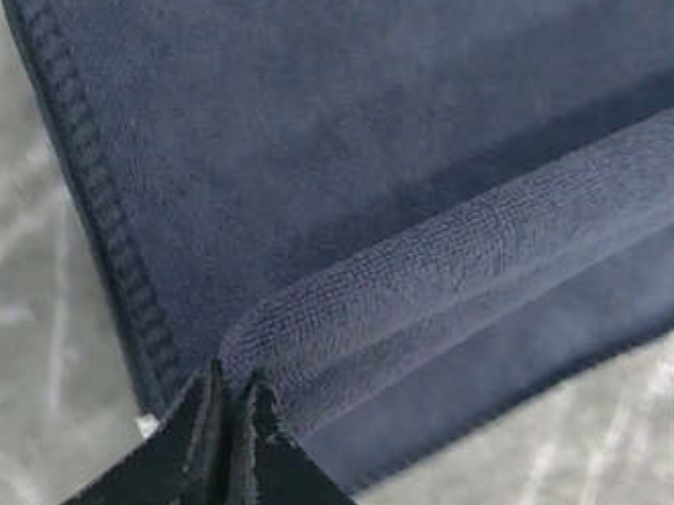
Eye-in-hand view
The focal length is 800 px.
- Tell me how far into the scene the point at (x=297, y=225) sits, measured from the camera. Tell me briefly.
- About 0.213 m from the camera.
- How far away from the viewer does the point at (x=611, y=289) sit? Answer in a sentence.
- The depth is 0.277 m.
- Relative to the camera, is the point at (x=436, y=383) nearer than the point at (x=348, y=80)?
- no
- Is it the case that the point at (x=491, y=414) is closer to the camera than the point at (x=127, y=279)?
- no
- how far away is the point at (x=564, y=131) from the camera in this shot
Tell me briefly.
- Somewhere near 0.249 m.
- Distance between the point at (x=491, y=414) and the point at (x=127, y=279) please
Tell me briefly.
- About 0.135 m, straight-line.
- The point at (x=564, y=131) is how far from the point at (x=436, y=383)? Answer in a sentence.
- It comes to 0.086 m.
- Estimate, in the real 3D scene, the distance from the point at (x=611, y=289) to the point at (x=348, y=80). Tell me briefly.
- About 0.123 m, straight-line.
